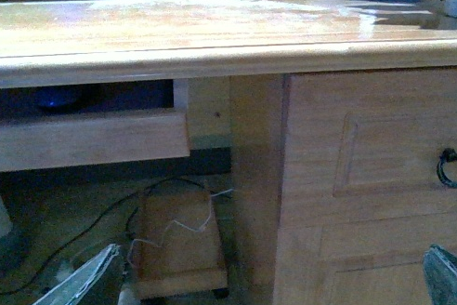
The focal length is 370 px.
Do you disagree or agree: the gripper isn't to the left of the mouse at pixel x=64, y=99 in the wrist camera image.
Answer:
agree
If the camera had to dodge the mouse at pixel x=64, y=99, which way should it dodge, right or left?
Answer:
right
